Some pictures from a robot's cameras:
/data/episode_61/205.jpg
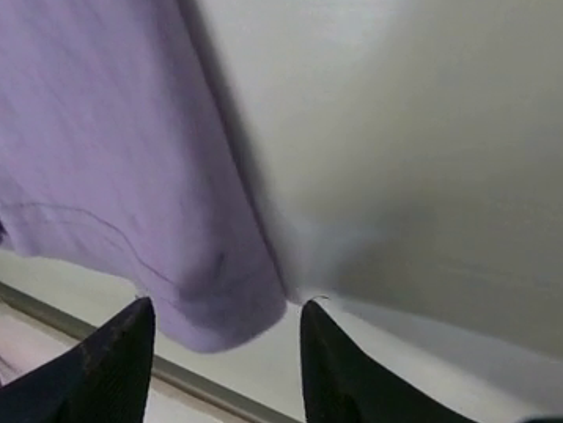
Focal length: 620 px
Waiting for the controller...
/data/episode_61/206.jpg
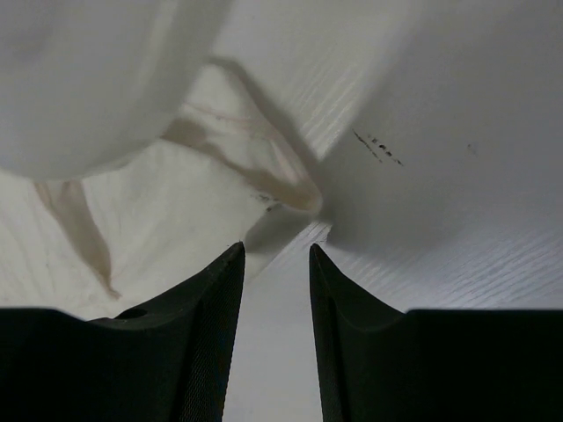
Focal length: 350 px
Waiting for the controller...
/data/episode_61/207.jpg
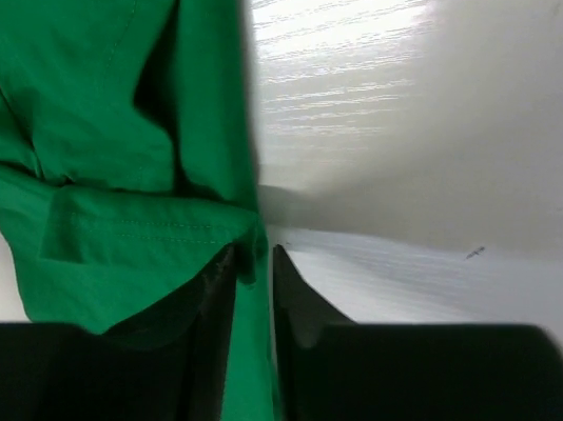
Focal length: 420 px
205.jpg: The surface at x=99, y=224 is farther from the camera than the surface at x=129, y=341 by seven centimetres.
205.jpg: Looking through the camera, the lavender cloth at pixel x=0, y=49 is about sixteen centimetres away.
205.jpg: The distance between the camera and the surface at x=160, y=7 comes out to twelve centimetres.
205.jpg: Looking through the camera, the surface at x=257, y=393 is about twenty-three centimetres away.
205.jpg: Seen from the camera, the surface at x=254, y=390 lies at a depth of twenty-two centimetres.
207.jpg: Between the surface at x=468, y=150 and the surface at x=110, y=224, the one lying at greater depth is the surface at x=110, y=224.
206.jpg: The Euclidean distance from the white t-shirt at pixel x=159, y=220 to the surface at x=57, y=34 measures eleven centimetres.
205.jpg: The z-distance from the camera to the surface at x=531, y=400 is fourteen centimetres.
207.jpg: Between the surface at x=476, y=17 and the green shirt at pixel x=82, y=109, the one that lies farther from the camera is the green shirt at pixel x=82, y=109.
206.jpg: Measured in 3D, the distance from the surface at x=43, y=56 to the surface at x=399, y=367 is twenty-three centimetres.
